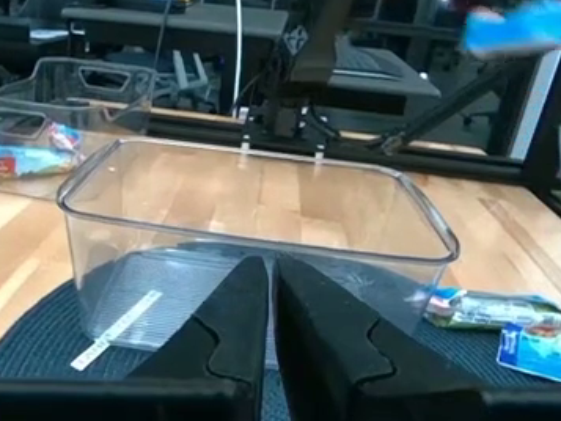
Question: Compute the depth of point (316, 88) in camera coordinates.
Answer: About 717 millimetres.

Question: Compute the depth of point (546, 382) in camera coordinates.
Answer: That's 381 millimetres.

Question: Along the viewing direction, how far away is point (285, 68)?
Answer: It's roughly 684 millimetres from the lens.

Question: Going by depth from the camera, is point (492, 143) the nearer one relative to point (234, 303)?
Answer: Nope.

Question: What's the depth of point (519, 110) in this frame?
Answer: It's 836 millimetres away.

Question: Distance of point (107, 118) from the lens?
Answer: About 596 millimetres.

Question: How far from point (519, 110) is point (546, 382)?
Answer: That's roughly 561 millimetres.

Question: Say how far point (285, 68) is from point (492, 143).
Answer: Straight line: 390 millimetres.

